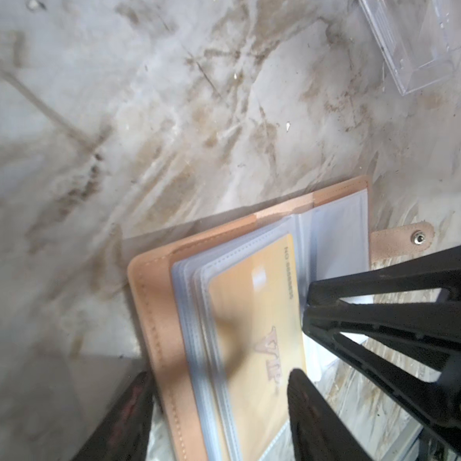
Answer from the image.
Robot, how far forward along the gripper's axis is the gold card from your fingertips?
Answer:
2.9 cm
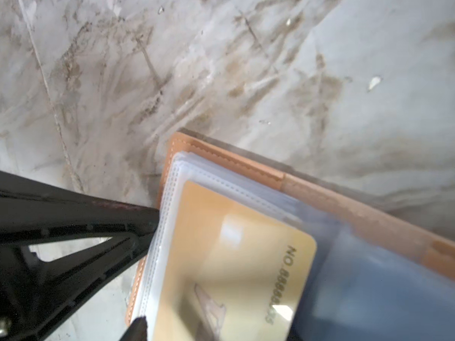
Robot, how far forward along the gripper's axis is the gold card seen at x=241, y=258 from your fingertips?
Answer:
0.7 cm
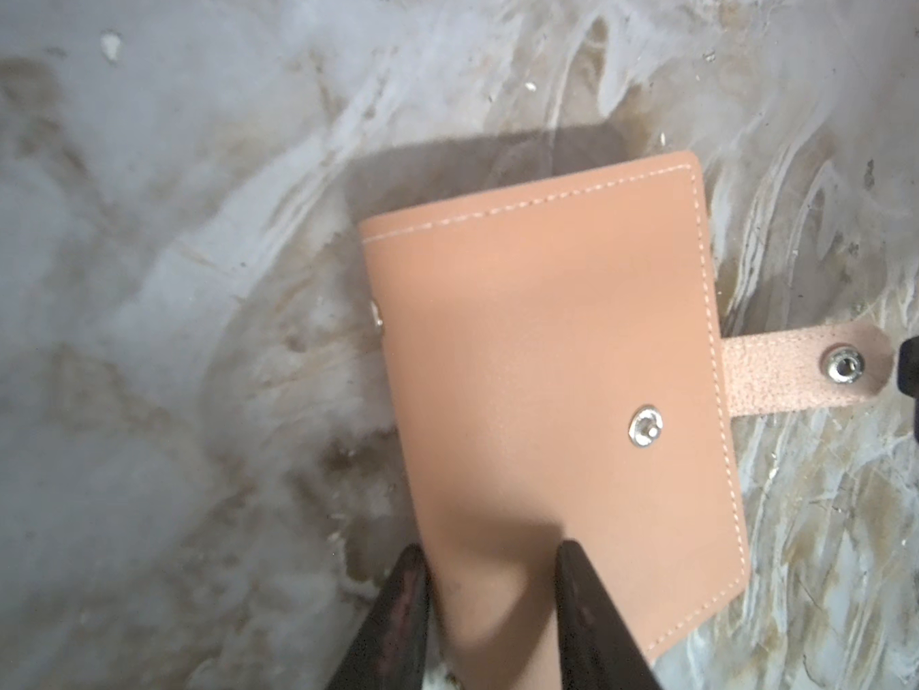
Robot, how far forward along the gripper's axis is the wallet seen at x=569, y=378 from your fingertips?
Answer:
1.1 cm
